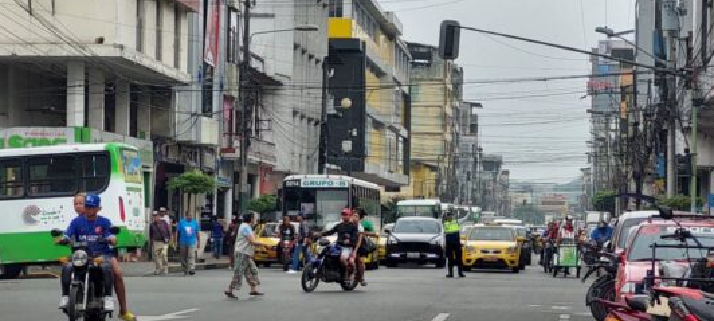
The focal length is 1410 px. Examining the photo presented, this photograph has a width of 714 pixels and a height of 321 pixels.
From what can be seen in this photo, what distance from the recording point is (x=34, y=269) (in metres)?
39.7

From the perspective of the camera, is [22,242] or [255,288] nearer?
[255,288]

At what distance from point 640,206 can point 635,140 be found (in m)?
4.34

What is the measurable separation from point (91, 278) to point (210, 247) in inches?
1487

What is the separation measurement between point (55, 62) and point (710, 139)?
25.7 meters

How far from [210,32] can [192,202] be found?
7.64 metres

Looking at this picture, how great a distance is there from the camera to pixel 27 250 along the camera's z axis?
1342 inches

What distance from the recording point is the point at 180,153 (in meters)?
56.4

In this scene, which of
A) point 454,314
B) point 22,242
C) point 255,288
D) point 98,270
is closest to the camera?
point 98,270

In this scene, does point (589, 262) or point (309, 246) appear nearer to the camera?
point (589, 262)

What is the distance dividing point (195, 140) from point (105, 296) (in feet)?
128

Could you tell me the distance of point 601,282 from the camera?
19.0 m

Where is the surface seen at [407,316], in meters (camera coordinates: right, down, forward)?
(0.69, 2.13, 19.28)

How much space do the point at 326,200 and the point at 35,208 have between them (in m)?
15.4

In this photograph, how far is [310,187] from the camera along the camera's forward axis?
4812cm

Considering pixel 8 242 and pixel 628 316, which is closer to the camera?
pixel 628 316

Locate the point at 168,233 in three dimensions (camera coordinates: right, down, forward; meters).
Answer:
(-4.78, 1.84, 35.74)

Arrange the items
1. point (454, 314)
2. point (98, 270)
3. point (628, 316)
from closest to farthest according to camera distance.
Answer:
point (628, 316)
point (98, 270)
point (454, 314)

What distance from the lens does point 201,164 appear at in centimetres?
5997

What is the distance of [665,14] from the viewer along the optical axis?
57523mm

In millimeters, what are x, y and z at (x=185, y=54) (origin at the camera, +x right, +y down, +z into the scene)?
(-6520, -4039, 53780)

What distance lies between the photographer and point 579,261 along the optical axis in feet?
128

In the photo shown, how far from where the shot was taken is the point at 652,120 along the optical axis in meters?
64.5
